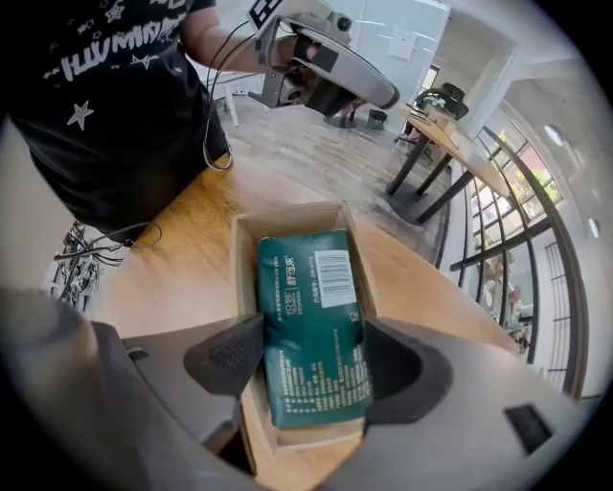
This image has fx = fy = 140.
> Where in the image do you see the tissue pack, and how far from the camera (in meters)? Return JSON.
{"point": [308, 307], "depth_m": 0.09}
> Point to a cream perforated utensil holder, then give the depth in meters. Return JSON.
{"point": null, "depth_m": null}
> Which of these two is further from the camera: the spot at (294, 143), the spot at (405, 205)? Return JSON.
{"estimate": "spot at (294, 143)"}
